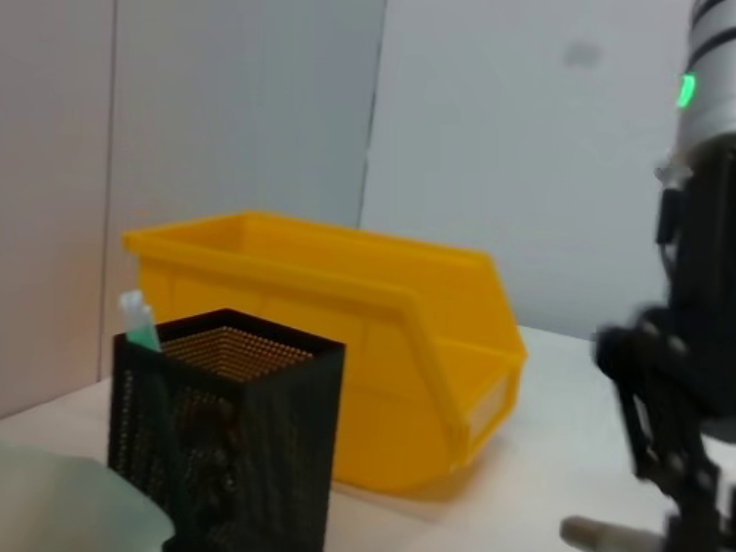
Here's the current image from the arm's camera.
How far into the scene is the point at column 284, row 87, counting from the camera? Give it in cm.
Answer:
76.9 centimetres
please estimate depth for the point at column 287, row 308
Give it in cm.
Answer:
49.1 centimetres
Tell me how far into the scene the point at column 189, row 130 sits, measured from the camera. Give it in cm.
Answer:
65.7 centimetres
How far does the camera sit from the point at column 109, row 24? Give it in cm.
Answer:
56.3 centimetres
Say the depth of the point at column 12, row 180. Give it in cm.
Answer:
51.4 centimetres
Pick the farther one: the point at column 354, row 539 or the point at column 89, row 337.
Answer:
The point at column 89, row 337
Estimate the real-world distance between the point at column 284, row 87 and the point at column 12, row 180. Give it in cm.
Answer:
30.7 centimetres
